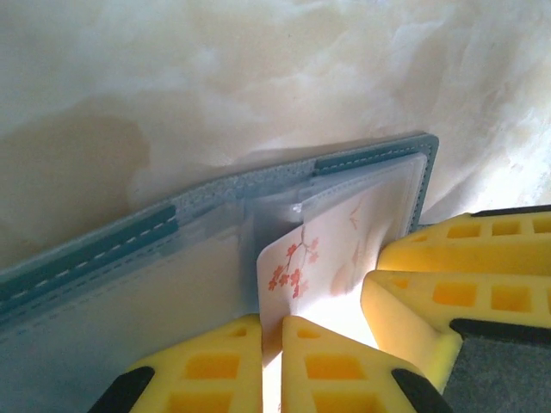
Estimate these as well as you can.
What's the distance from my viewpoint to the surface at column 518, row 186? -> 20 cm
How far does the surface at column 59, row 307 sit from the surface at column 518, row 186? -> 24 cm
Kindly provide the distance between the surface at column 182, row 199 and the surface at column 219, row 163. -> 1 cm
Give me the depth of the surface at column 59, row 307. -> 7 cm
